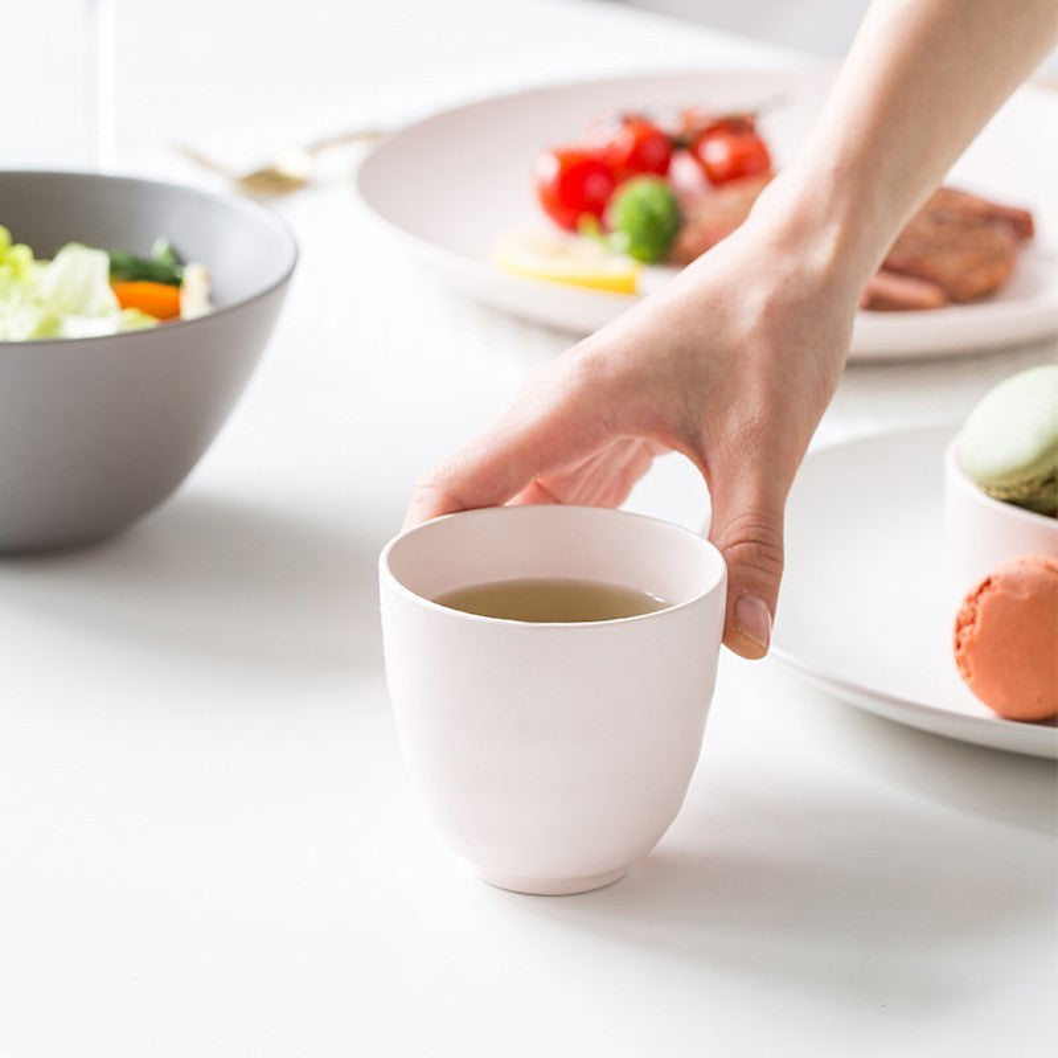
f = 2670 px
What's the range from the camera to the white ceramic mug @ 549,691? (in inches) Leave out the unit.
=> 26.4
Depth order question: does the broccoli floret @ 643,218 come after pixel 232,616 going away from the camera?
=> yes
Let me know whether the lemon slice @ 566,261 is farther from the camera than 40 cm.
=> yes
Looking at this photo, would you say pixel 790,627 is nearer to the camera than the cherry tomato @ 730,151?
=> yes
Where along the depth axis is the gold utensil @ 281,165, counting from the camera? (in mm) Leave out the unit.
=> 1159
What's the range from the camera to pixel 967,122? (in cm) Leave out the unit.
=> 79.1
